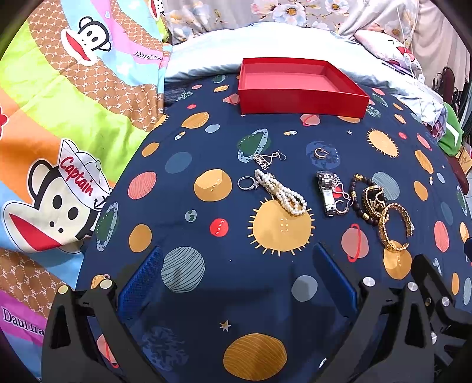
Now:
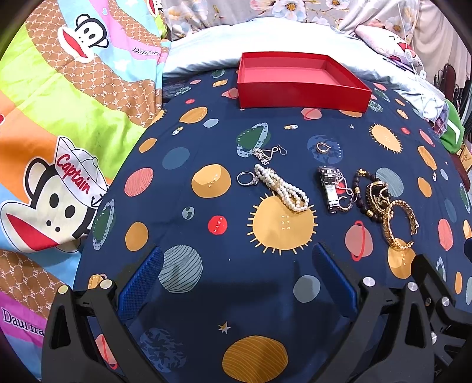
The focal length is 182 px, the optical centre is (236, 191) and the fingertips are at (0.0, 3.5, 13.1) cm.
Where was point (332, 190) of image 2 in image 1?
[329, 194]
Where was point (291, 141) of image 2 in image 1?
[290, 147]
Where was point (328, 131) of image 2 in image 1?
[326, 137]
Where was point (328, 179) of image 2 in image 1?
[325, 184]
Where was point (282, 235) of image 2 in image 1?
[280, 237]
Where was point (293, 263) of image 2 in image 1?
[291, 264]
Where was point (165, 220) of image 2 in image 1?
[168, 222]
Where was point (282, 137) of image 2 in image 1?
[281, 143]
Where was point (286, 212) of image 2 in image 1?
[284, 215]
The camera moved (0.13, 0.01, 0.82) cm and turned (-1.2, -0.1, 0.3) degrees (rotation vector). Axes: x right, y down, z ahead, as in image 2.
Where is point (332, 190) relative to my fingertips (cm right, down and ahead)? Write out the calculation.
Same point in image 1: (329, 194)
Lens distortion: too large to triangulate
Estimated depth ≈ 16.9 cm
Right of the camera ≈ 10.0 cm
Down from the camera ≈ -0.1 cm
From the fingertips = (right, down, depth) − fingertips = (10.0, -0.1, 16.9) − (0.0, 3.5, 13.1) = (10.0, -3.6, 3.8) cm
If I closed now, would that point be between the fingertips? no
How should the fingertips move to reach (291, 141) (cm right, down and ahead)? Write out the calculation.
Same point in image 1: (290, 147)
Lens distortion: small
With the camera's turn undone = (290, 147) rotated by (1.2, 0.1, -0.3) degrees = (290, 143)
Parallax in y = 143 − 141 = 2 px, too small to triangulate
Estimated depth ≈ 23.0 cm
Right of the camera ≈ 7.4 cm
Down from the camera ≈ -6.8 cm
From the fingertips = (right, down, depth) − fingertips = (7.4, -6.8, 23.0) − (0.0, 3.5, 13.1) = (7.4, -10.3, 9.9) cm
If I closed now, would that point be between the fingertips? no
